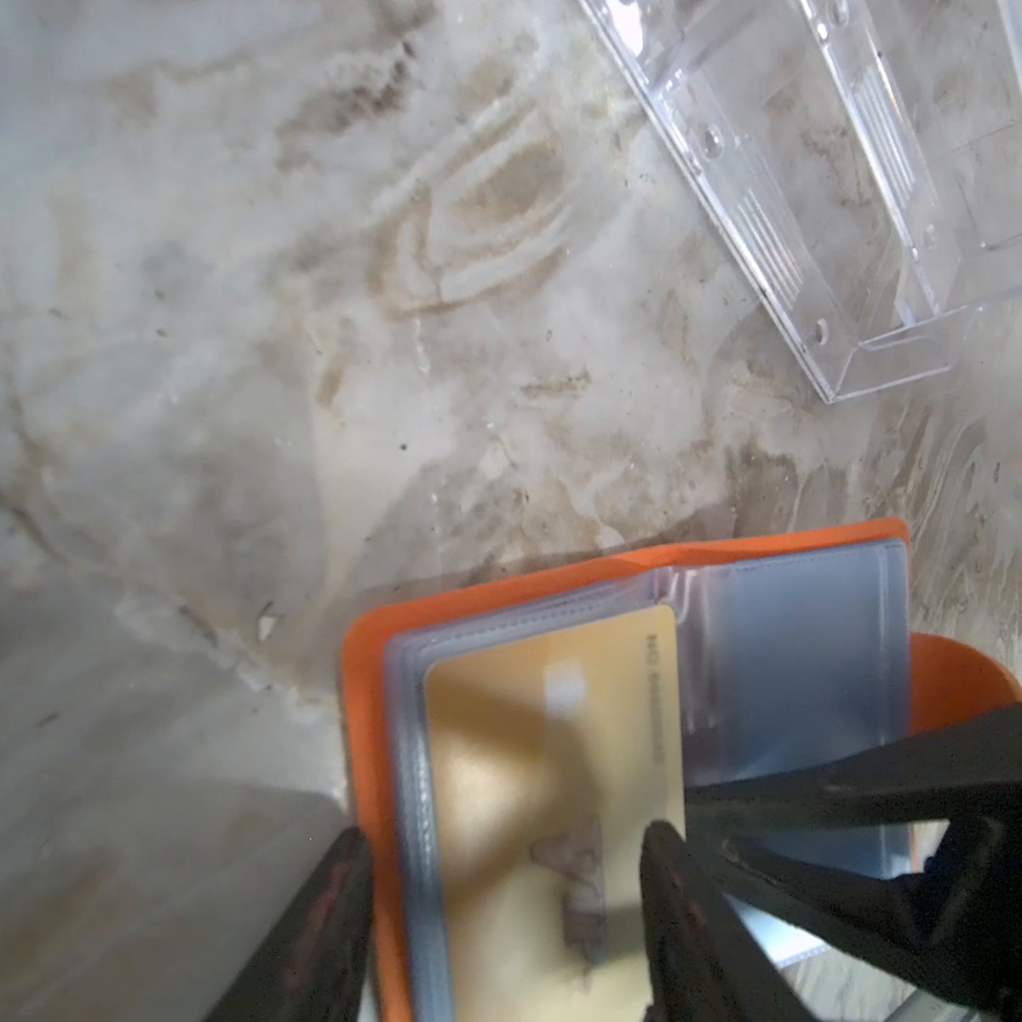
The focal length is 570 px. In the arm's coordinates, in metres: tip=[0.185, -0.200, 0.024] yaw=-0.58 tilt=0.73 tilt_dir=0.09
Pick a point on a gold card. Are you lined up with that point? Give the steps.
Gold card: pixel (554, 714)
Where the gripper would land, going straight down: (482, 853)
Gap right in the picture ≈ 0.013 m
Gap up in the picture ≈ 0.020 m
Picture right, in the arm's axes = (cos(yaw), sin(yaw)) = (cos(-0.58), sin(-0.58)) = (0.836, -0.548)
Picture up, in the arm's axes = (-sin(yaw), cos(yaw)) = (0.548, 0.836)
Move = gap right × picture right + gap up × picture up = 0.013 × (0.836, -0.548) + 0.020 × (0.548, 0.836) = (0.022, 0.010) m
Goal = tip + move = (0.185, -0.200) + (0.022, 0.010) = (0.207, -0.190) m
Distance to move = √(0.022² + 0.010²) = 0.024 m
Lined up (within 0.02 m)? 0.024 ≥ 0.02, so no
